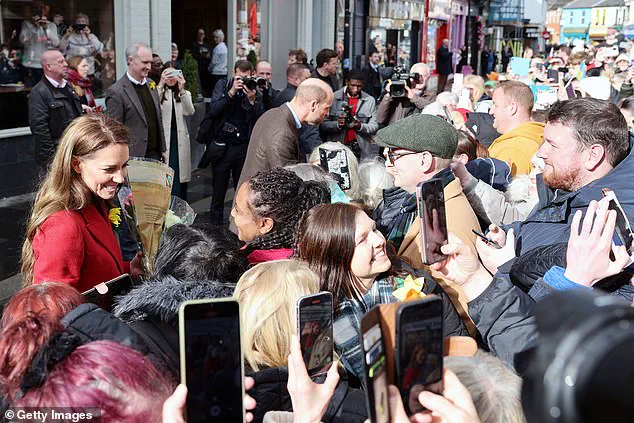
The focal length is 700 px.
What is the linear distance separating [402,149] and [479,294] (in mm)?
1422

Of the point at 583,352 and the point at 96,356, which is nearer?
the point at 583,352

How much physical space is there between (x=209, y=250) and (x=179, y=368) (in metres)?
1.02

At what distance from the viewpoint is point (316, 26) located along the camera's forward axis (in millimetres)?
16391

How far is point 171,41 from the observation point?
36.0 feet

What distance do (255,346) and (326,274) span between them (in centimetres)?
56

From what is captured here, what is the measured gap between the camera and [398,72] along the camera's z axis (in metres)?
8.52

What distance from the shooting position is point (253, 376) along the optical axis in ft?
6.62

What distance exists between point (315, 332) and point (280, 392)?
1.13 feet

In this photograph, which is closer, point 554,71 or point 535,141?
point 535,141

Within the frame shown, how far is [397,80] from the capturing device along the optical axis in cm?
810

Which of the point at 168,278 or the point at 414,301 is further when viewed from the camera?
the point at 168,278

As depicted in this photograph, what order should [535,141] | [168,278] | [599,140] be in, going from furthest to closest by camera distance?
[535,141]
[599,140]
[168,278]

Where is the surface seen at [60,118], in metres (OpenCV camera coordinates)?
(-2.52, -0.91, 6.86)

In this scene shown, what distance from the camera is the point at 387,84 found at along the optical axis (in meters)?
8.08

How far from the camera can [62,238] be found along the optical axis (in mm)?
2793

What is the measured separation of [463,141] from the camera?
4.74 metres

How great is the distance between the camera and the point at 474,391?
1568mm

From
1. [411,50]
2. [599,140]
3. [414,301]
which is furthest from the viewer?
[411,50]

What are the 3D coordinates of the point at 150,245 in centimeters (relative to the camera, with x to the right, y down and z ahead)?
(-77, 16, 323)

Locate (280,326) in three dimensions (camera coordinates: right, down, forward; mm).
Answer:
(-111, 351, 2129)

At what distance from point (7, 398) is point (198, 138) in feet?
19.4

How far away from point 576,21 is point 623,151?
77.5 metres
